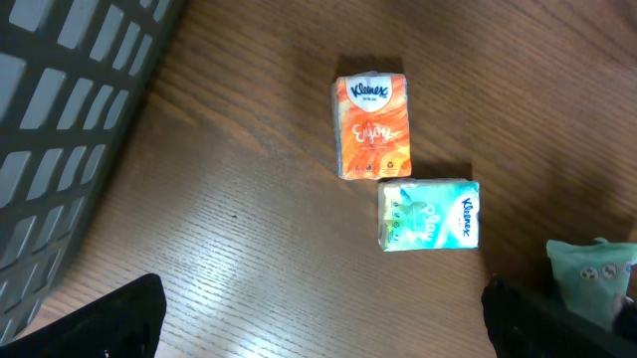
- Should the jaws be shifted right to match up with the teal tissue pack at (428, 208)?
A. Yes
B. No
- A. Yes
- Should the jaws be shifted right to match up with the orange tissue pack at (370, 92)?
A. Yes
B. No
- A. Yes
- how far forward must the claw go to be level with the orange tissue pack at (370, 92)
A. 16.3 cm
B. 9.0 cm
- A. 16.3 cm
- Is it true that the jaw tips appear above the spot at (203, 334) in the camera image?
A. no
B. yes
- B. yes
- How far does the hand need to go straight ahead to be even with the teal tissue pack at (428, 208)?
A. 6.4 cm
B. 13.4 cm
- B. 13.4 cm
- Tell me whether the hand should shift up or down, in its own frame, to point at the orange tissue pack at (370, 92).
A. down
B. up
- B. up
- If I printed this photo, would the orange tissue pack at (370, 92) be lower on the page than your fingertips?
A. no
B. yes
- A. no
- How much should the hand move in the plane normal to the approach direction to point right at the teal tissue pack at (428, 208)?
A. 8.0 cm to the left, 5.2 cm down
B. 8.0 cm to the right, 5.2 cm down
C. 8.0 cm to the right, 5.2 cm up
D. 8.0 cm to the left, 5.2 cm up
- B. 8.0 cm to the right, 5.2 cm down
